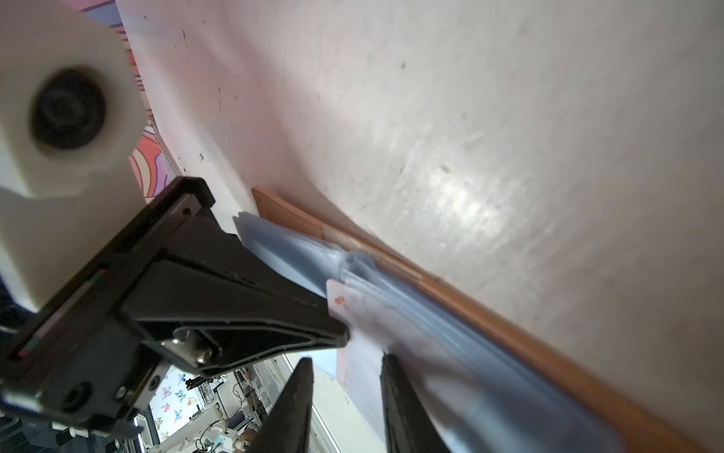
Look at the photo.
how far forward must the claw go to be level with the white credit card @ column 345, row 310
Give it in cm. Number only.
1.5
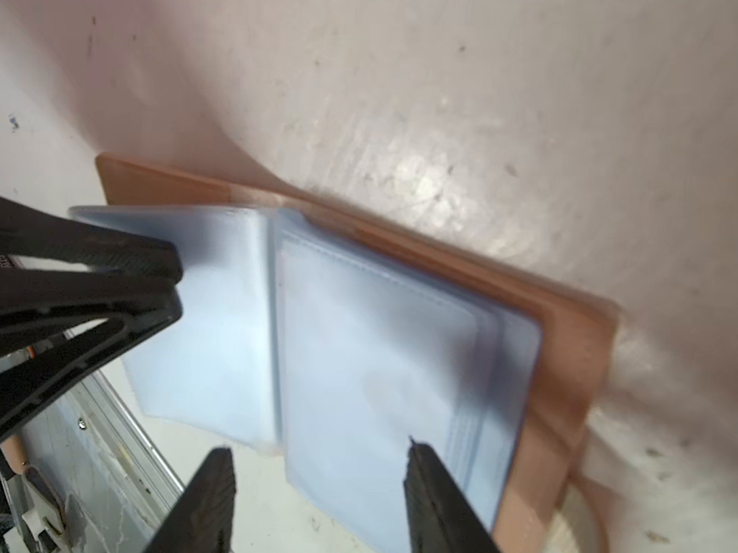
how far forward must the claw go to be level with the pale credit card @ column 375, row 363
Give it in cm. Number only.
3.3
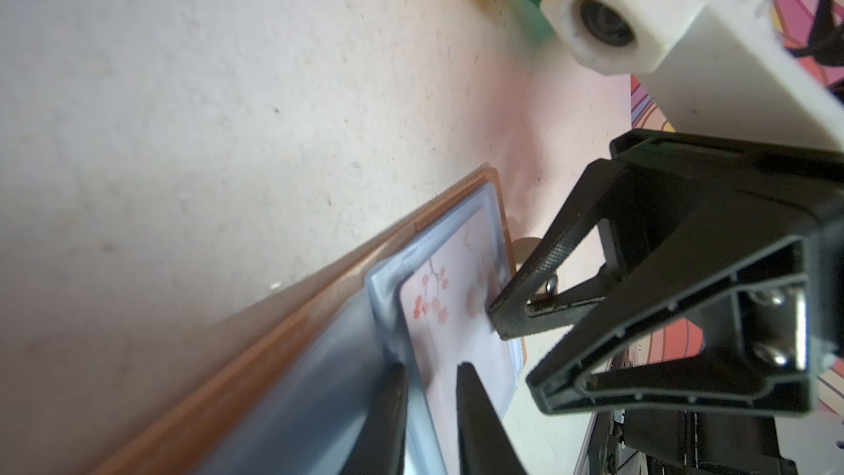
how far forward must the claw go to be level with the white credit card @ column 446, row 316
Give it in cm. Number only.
2.5
